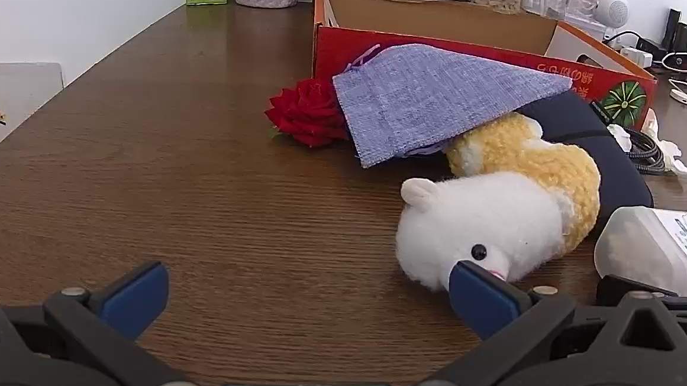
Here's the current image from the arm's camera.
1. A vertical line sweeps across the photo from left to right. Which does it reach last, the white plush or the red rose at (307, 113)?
the white plush
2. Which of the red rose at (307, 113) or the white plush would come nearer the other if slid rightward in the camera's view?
the red rose
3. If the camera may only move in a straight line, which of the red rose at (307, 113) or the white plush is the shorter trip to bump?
the white plush
